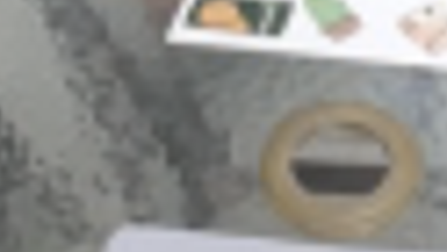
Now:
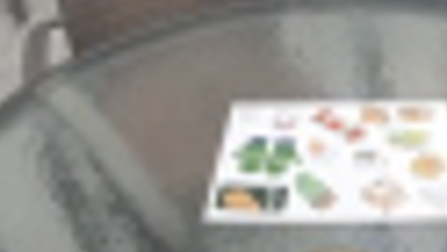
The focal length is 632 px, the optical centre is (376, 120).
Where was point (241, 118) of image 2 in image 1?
out of view
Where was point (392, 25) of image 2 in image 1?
out of view
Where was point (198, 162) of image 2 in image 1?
out of view
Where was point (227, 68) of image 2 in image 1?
out of view
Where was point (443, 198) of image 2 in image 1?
out of view
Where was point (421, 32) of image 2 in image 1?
out of view
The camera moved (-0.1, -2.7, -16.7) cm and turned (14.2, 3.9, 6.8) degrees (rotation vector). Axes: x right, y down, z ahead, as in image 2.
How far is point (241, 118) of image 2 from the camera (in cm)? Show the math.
In image 1: out of view, so can't triangulate
Estimated depth ≈ 61.8 cm
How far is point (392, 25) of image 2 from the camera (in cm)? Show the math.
In image 1: out of view, so can't triangulate
Estimated depth ≈ 74.5 cm
